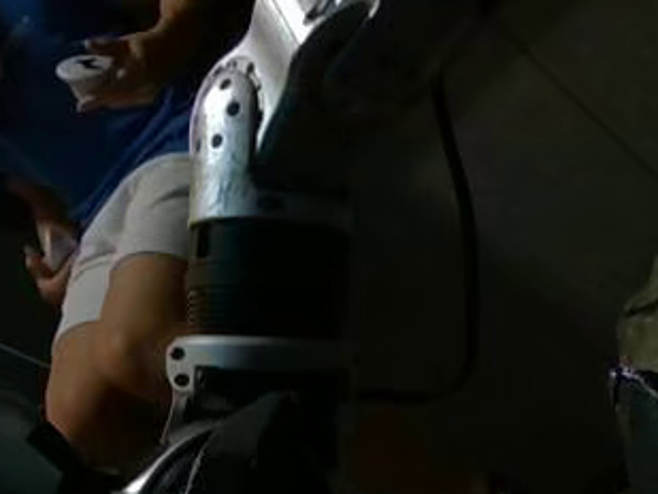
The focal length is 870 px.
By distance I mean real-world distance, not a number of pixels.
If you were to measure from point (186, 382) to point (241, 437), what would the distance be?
195 millimetres

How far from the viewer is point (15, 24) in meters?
1.185

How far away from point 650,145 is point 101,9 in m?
0.743

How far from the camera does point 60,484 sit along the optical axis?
284mm

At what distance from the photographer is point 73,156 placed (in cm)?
123.7

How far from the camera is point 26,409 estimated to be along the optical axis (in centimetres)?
30.0

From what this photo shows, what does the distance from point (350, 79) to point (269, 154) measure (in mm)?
37

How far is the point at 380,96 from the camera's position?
0.862ft

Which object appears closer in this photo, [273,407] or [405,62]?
[273,407]

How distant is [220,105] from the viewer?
0.932 feet

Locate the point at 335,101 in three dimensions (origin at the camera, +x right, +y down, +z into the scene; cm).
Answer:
(0.2, -4.4, 26.3)

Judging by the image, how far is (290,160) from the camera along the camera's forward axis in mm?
276

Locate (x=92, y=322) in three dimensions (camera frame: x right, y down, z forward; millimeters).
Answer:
(-284, 91, 1064)

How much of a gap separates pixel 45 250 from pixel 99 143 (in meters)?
0.187

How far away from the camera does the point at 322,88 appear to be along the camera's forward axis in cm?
26.0

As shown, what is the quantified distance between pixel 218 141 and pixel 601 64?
33.21 inches

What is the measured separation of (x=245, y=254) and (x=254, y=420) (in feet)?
0.589

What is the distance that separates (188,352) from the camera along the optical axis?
283mm

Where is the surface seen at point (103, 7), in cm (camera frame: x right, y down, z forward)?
(-29.9, -32.1, 118.4)
